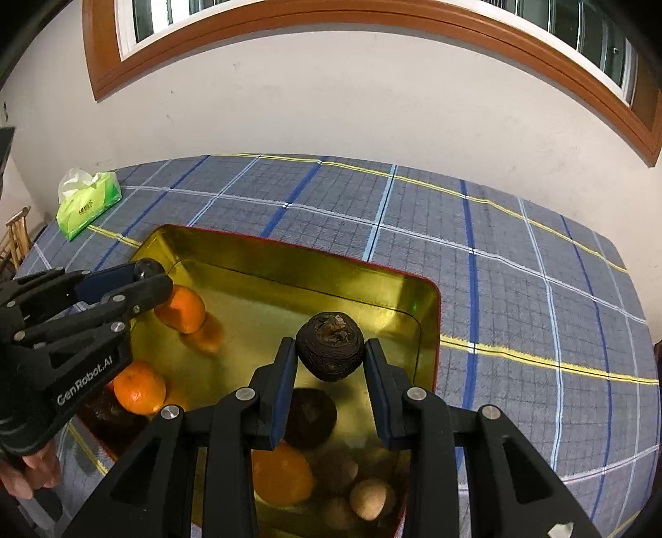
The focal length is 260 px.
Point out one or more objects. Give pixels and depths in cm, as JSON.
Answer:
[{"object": "rough brown wrinkly fruit", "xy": [331, 346], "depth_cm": 11.2}, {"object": "gold metal tray", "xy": [425, 314], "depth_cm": 16.4}]

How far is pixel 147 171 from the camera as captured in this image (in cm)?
37.9

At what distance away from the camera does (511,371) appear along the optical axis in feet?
0.517

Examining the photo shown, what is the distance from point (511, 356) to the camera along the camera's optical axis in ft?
0.542

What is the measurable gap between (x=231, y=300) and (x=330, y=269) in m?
0.087

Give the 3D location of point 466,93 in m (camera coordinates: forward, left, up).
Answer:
(0.300, -0.236, 0.320)

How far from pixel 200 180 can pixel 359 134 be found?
0.296 meters

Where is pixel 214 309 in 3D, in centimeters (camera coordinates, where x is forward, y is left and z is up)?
(19.4, 9.4, -2.4)

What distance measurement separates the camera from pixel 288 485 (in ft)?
0.316

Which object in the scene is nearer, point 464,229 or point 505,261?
point 505,261

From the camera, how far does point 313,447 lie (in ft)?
0.396

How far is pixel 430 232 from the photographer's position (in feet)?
0.825

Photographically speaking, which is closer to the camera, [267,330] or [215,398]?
[215,398]

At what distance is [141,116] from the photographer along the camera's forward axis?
446 millimetres

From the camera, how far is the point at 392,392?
0.077 meters

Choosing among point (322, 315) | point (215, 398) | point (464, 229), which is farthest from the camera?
point (464, 229)

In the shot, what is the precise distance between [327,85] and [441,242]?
1.158ft

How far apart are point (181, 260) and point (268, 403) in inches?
8.10
